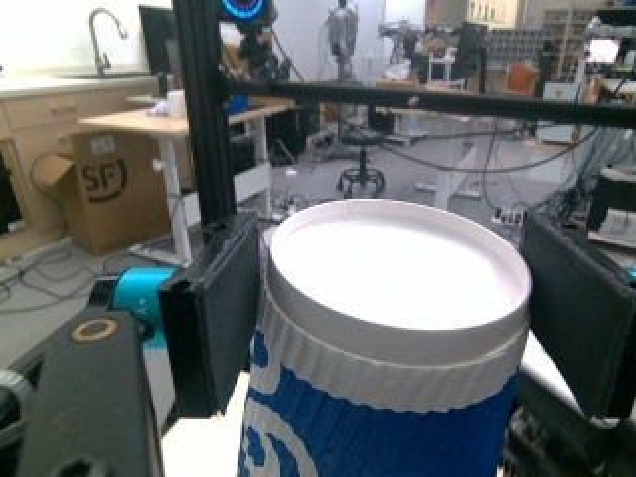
(1) Please report the distance between the lens and point (x=285, y=112). Round it. Answer in a sentence.
Solution: The z-distance from the camera to point (x=285, y=112) is 4.0 meters.
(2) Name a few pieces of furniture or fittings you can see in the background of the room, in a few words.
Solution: desk, swivel stool, sink with faucet
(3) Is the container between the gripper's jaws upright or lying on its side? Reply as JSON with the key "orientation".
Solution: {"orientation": "upright"}
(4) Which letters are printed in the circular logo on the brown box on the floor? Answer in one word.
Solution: SF
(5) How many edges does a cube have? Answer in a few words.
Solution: twelve edges
(6) Checking: how far is point (x=34, y=148) from my camera right now? Round it. Answer in a sentence.
Solution: Point (x=34, y=148) sits 2.4 meters from the camera.
(7) Say the depth of point (x=94, y=116). Round it. Answer in a sentence.
Solution: Measured from the camera, point (x=94, y=116) is 2.6 meters away.
